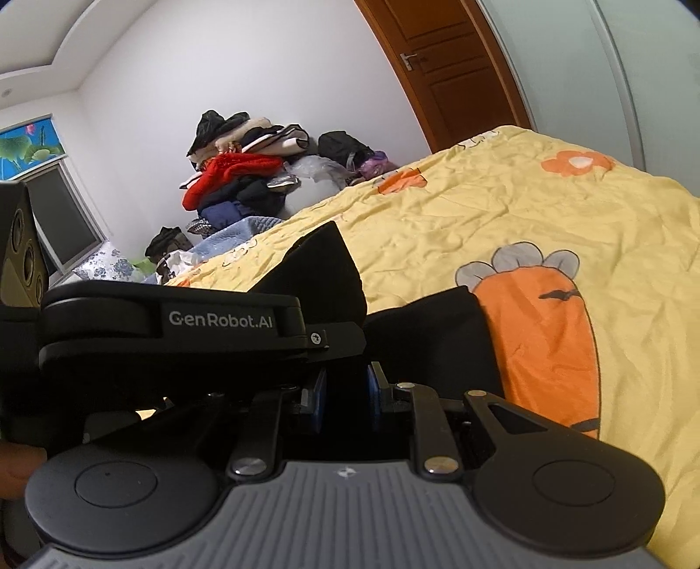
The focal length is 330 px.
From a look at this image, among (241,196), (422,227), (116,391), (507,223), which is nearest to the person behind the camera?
(116,391)

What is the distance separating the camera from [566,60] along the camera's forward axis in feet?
1.840

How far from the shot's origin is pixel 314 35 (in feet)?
6.053

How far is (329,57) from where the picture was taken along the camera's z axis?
1940 millimetres

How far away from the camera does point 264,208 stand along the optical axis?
6.161 feet

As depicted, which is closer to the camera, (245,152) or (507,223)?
(507,223)

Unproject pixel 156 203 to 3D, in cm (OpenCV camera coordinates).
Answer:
(-177.2, -84.5, 257.2)

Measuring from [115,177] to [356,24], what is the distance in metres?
2.535

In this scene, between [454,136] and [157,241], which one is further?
[157,241]

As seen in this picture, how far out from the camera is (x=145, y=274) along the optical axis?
218.5cm

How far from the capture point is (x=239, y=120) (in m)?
2.028

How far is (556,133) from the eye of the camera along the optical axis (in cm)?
89.9

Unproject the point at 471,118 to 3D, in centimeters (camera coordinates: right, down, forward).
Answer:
(89.8, -128.1, 201.8)

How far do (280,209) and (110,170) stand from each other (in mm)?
2045

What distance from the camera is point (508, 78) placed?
100.6 centimetres

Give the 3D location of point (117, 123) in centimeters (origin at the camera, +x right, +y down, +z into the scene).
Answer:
(-212.4, -157.6, 214.8)

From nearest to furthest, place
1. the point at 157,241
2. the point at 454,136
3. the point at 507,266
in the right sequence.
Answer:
the point at 507,266
the point at 454,136
the point at 157,241

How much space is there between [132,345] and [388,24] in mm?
2564

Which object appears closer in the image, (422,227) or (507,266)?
(507,266)

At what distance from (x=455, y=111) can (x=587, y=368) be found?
240.7cm

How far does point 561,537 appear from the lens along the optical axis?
3.2cm

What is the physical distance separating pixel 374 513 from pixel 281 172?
2.165 metres

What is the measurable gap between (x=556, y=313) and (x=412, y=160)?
2.377 metres
